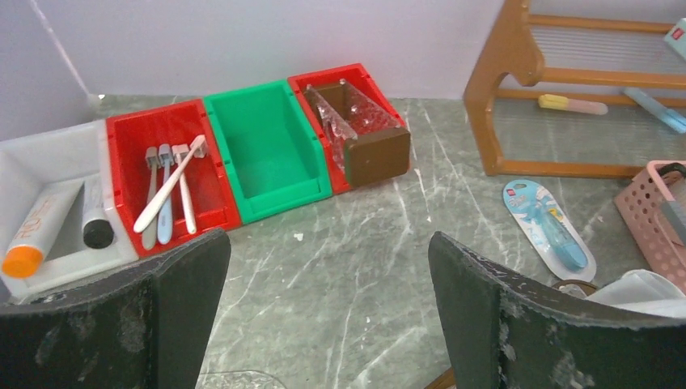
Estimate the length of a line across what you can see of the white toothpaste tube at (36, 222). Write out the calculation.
True size ≈ 4.2 cm
Edge pixels: (26, 216), (57, 235)
Size in pixels = √((57 - 26)² + (235 - 216)²) = 36 px
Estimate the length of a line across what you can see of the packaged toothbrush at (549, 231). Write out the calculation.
True size ≈ 16.3 cm
Edge pixels: (515, 180), (583, 280)
Size in pixels = √((583 - 515)² + (280 - 180)²) = 121 px
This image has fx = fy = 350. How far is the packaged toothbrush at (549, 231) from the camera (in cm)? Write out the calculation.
Depth = focal length × true size / size in pixels = 350 × 16.3 / 121 = 47.1 cm
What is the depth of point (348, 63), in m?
0.564
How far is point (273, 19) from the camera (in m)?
0.501
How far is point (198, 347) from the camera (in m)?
0.118
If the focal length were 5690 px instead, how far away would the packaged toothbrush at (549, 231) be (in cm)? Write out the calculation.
Depth = focal length × true size / size in pixels = 5690 × 16.3 / 121 = 766.5 cm
